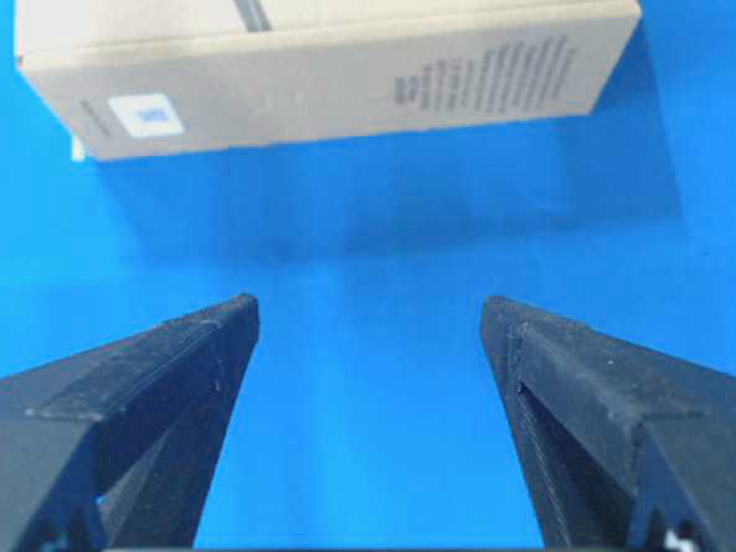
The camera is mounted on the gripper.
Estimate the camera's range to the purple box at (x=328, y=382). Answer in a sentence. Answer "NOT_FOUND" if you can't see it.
NOT_FOUND
